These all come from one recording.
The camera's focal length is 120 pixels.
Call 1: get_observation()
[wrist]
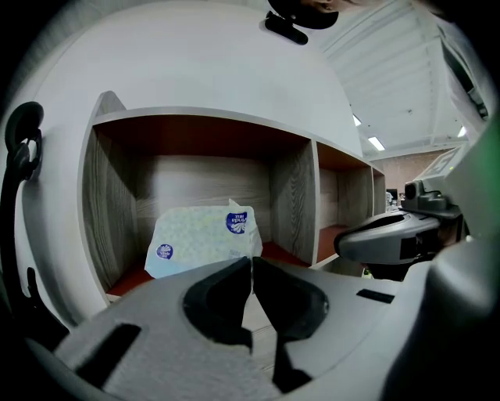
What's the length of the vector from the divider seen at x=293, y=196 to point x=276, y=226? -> Roughly 90 mm.
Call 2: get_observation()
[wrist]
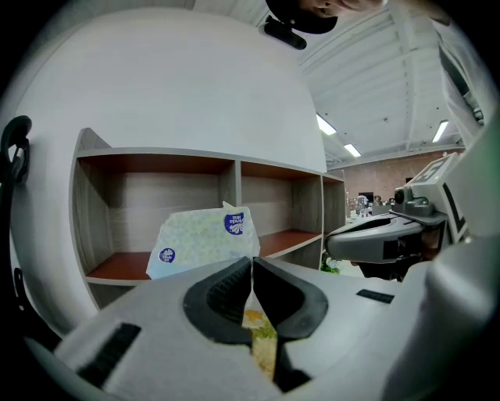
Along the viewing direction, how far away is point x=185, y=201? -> Roughly 284 mm.
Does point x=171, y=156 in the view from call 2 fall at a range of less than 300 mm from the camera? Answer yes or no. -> Yes.
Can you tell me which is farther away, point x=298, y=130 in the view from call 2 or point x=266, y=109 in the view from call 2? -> Point x=298, y=130 in the view from call 2.
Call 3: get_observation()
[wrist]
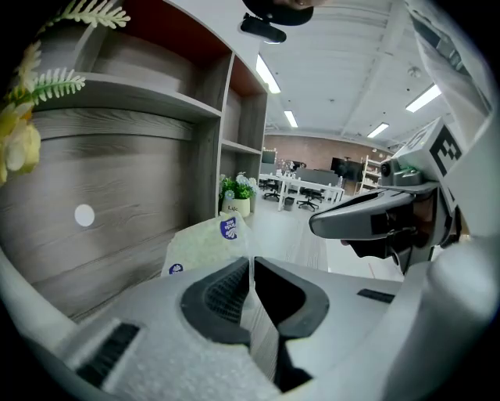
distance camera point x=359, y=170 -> Roughly 3895 mm.
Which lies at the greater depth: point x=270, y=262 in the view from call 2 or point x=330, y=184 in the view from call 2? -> Point x=330, y=184 in the view from call 2.
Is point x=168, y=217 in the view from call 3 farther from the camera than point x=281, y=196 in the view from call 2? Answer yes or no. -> No.
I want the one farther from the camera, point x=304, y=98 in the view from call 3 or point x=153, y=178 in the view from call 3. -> Point x=304, y=98 in the view from call 3.
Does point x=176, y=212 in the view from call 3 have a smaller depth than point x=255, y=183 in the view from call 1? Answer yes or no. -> No.
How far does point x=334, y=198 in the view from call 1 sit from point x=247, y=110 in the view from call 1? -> Roughly 396 mm.
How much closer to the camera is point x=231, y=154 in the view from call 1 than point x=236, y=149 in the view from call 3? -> 163 mm.
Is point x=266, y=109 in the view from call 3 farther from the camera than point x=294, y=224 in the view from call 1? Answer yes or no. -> Yes.
